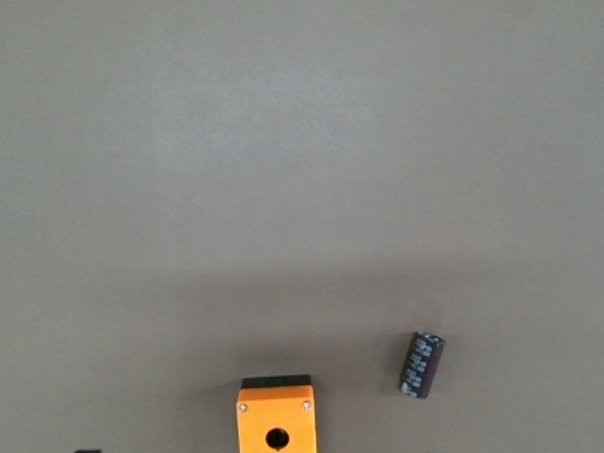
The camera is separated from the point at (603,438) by 56.6cm.
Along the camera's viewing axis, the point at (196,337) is 54.9cm out.
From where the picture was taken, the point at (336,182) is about 53.9cm away.
